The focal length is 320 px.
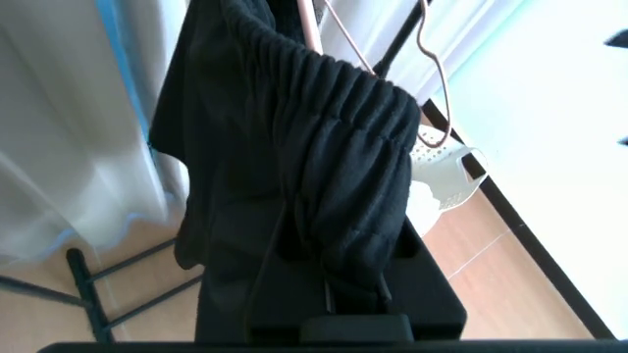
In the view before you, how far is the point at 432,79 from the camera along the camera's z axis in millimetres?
1479

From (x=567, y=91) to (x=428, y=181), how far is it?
0.615 meters

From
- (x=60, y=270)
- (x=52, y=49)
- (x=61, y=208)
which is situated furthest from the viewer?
(x=60, y=270)

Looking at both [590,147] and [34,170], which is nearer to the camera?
[34,170]

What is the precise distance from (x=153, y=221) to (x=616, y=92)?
170.9cm

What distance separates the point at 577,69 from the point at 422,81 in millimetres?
552

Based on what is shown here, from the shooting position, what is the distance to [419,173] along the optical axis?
4.648 feet

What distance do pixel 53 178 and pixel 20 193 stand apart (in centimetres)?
8.3

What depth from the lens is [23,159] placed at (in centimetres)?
65.3

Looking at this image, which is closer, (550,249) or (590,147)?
(590,147)

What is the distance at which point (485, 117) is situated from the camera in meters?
1.540

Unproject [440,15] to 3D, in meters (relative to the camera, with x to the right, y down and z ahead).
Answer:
(0.422, -0.525, 1.026)

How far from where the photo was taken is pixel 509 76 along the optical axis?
4.497 ft

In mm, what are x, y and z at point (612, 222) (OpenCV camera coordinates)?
(1209, 176, 1265)

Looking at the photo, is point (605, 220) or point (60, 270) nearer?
point (60, 270)

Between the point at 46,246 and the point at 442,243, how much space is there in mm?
1518

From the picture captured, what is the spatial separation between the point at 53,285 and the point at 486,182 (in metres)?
1.881

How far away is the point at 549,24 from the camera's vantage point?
3.867 ft

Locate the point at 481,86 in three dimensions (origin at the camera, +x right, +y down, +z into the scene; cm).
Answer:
(80.9, -42.9, 149.8)

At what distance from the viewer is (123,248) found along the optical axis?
3.674 feet

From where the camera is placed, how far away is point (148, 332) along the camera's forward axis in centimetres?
102.0

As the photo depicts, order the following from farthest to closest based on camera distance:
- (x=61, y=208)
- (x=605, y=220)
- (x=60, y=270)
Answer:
(x=605, y=220), (x=60, y=270), (x=61, y=208)

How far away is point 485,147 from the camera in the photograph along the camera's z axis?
1.605 metres
